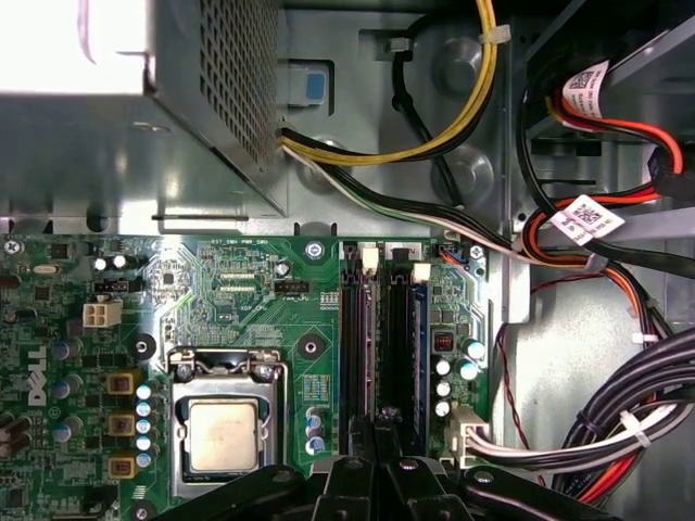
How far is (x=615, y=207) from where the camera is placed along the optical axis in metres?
0.142

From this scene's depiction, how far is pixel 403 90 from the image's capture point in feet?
0.669

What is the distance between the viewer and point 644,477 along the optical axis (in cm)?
21.8

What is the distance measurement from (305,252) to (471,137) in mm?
97

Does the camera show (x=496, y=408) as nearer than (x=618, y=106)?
No

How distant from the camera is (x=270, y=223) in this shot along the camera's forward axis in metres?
0.202

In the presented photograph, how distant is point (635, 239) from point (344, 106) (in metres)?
0.137

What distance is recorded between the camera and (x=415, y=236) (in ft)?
0.657

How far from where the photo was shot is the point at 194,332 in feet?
0.632

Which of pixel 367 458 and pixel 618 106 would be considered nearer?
pixel 367 458

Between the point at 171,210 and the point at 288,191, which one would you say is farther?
the point at 288,191

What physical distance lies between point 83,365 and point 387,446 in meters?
0.147

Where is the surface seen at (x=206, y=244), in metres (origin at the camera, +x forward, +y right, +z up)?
(0.193, -0.062, 0.010)

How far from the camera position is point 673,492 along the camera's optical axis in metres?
0.218

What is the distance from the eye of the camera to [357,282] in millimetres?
190

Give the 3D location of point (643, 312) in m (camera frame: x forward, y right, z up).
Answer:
(0.161, 0.113, -0.017)

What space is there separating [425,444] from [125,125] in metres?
0.167

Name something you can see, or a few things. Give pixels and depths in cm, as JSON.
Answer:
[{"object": "processor socket", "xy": [223, 429], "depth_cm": 18.8}, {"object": "long black slot rails", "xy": [355, 347], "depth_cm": 19.0}]
